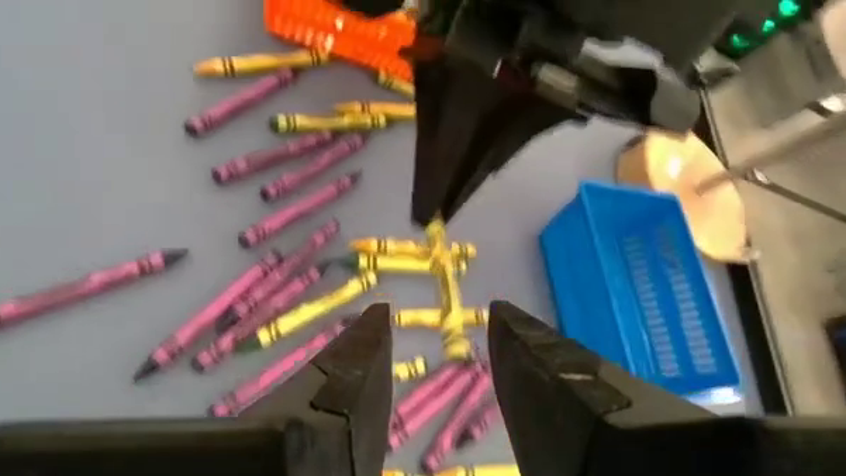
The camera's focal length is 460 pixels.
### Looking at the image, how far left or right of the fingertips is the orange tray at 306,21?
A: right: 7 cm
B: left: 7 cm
B: left: 7 cm

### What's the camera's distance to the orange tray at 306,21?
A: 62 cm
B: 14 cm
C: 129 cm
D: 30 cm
D: 30 cm

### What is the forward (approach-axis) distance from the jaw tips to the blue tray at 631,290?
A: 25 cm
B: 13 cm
A: 25 cm

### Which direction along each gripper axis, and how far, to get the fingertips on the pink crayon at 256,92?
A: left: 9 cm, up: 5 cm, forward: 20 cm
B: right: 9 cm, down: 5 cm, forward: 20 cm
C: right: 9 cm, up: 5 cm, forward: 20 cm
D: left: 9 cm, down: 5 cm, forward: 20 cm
A: left: 9 cm, up: 5 cm, forward: 20 cm

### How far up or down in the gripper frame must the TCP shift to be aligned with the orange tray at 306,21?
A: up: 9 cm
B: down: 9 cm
A: up: 9 cm

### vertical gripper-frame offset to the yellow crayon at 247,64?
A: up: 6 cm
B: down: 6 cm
A: up: 6 cm

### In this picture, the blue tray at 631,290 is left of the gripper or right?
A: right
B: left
A: right

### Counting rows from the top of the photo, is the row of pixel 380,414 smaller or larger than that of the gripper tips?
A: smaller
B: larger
B: larger

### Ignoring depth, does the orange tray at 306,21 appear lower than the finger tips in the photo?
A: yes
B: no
B: no

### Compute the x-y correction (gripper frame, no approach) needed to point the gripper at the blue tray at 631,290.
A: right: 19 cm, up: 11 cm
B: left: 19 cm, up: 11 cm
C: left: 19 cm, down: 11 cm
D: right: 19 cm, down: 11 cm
D: right: 19 cm, down: 11 cm

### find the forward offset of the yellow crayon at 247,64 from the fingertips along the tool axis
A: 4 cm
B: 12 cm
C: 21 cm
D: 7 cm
C: 21 cm

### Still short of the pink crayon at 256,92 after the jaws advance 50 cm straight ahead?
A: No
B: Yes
A: No

